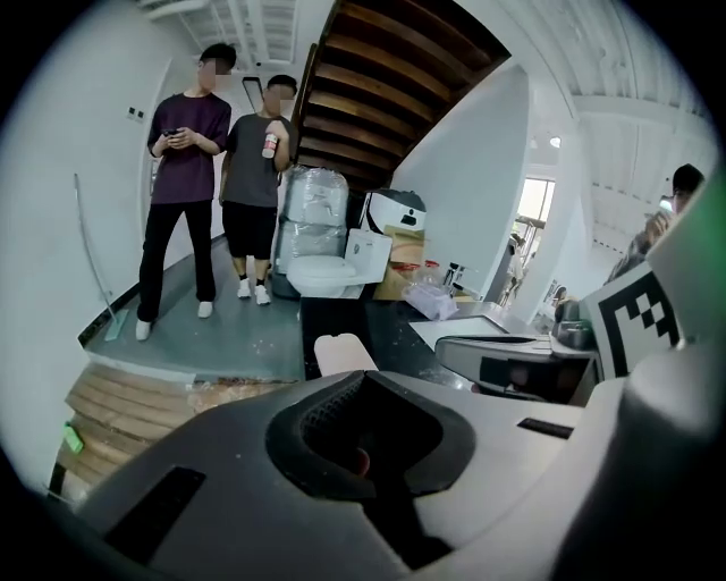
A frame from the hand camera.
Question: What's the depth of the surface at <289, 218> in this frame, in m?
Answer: 1.190 m

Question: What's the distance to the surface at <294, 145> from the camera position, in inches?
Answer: 58.3 in

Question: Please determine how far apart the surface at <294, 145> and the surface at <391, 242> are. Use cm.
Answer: 159.8 cm

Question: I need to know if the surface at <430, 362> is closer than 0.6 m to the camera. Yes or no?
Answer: yes

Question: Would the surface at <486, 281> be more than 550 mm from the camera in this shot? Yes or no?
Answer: yes

